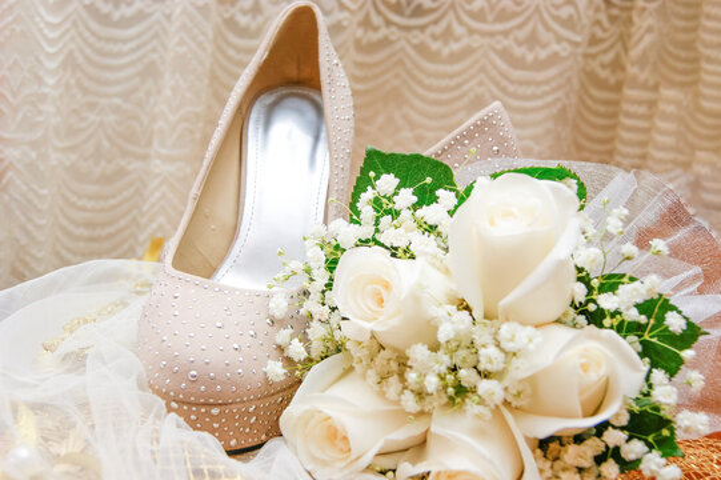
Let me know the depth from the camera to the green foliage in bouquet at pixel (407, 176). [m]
about 0.454 m

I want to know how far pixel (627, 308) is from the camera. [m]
about 0.384 m

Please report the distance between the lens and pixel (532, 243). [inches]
about 14.3 in

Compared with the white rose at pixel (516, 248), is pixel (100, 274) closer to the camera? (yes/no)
no

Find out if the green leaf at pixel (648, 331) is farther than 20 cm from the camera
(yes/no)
yes

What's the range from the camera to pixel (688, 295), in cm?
about 43.5 cm

